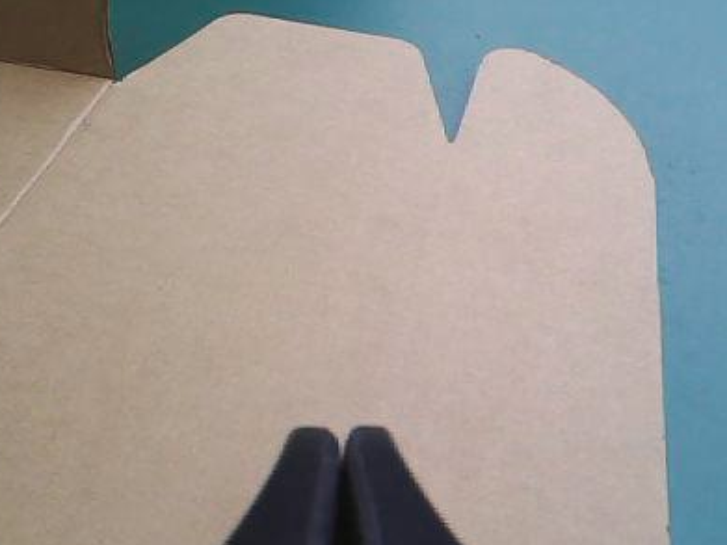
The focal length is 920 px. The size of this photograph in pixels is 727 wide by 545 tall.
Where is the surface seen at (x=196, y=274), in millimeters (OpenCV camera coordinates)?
(-70, 1, 381)

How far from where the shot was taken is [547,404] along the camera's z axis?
1.138 feet

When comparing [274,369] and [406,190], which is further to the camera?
[406,190]

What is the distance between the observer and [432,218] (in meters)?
0.423

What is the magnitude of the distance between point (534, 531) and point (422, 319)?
99 millimetres

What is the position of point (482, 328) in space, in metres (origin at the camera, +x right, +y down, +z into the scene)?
(0.048, 0.022, 0.374)

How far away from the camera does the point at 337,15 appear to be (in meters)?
0.562

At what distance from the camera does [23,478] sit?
0.302m

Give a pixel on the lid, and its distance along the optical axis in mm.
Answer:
(290,274), 386 mm

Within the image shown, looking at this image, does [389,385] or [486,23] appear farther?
[486,23]

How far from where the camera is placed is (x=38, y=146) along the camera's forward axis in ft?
1.437

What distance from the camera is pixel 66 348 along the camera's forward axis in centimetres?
34.5

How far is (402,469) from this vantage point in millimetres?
107

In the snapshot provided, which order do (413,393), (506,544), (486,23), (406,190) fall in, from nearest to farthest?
1. (506,544)
2. (413,393)
3. (406,190)
4. (486,23)

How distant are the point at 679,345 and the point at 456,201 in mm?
118

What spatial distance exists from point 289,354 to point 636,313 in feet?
0.484

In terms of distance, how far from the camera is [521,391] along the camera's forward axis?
13.82 inches

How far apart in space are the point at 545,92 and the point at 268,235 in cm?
20.0
